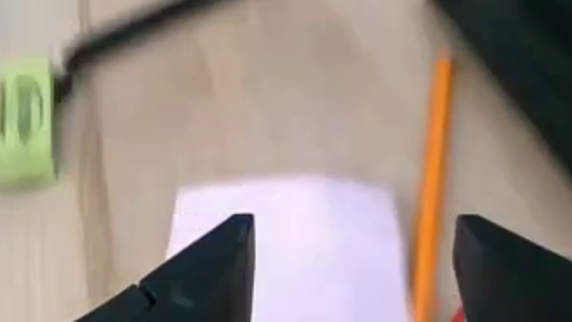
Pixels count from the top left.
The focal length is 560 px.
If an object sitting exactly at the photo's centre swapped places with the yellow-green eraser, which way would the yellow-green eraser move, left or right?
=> right
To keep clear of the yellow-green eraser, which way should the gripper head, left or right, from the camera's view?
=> right
